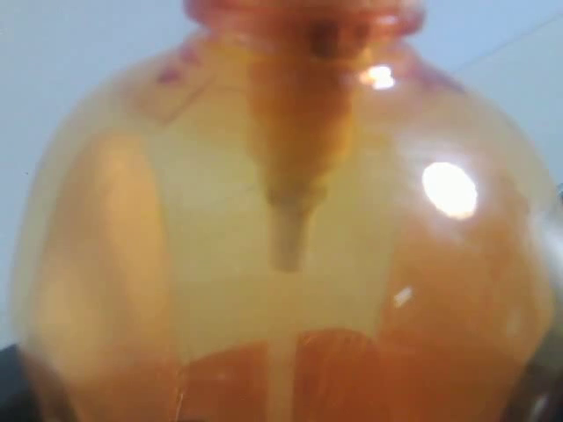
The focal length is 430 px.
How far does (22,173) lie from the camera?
367mm

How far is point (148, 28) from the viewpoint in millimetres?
338

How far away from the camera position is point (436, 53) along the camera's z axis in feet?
1.374

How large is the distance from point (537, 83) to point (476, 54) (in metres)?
0.068

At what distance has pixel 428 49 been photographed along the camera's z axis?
0.416 m

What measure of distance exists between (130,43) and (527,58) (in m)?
0.352

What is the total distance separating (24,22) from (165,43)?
9.9cm

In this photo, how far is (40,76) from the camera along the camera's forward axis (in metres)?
0.334

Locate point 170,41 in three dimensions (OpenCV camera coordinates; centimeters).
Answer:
(-8.8, -12.0, 34.8)

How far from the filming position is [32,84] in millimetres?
336

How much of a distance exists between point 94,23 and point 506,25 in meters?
0.369

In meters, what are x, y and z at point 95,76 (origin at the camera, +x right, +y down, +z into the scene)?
(-0.146, -0.091, 0.345)

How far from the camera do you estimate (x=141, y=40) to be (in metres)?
0.341

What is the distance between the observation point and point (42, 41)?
1.060 ft

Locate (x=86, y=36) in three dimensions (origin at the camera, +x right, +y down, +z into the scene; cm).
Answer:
(-14.5, -11.7, 32.9)

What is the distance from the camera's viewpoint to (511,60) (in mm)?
411

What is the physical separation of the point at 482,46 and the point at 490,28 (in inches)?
0.66
